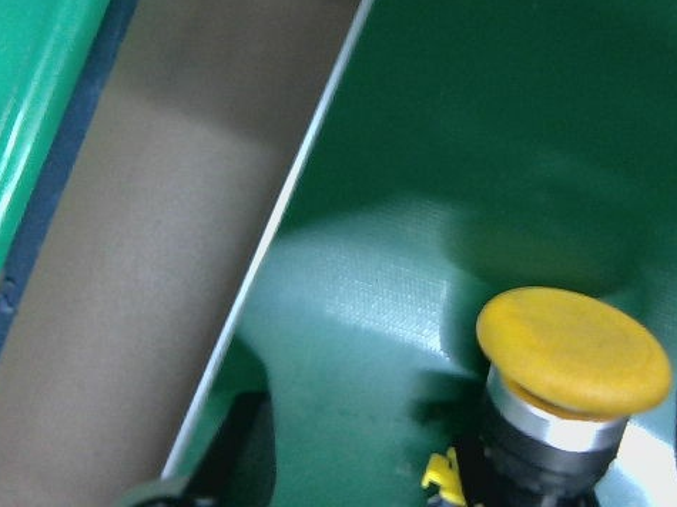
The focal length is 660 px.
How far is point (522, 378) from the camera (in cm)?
13.0
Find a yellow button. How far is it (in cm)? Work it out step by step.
Pixel: (567, 349)
Edge pixels: (477, 326), (670, 379)
Size in pixels = √((670 - 477)² + (379 - 326)²) = 200 px
Real size ≈ 4.0 cm
Distance from the camera = focal length · real size / size in pixels = 660 · 4.0 / 200 = 13.2 cm
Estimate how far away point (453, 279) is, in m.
0.144
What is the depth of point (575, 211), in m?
0.143
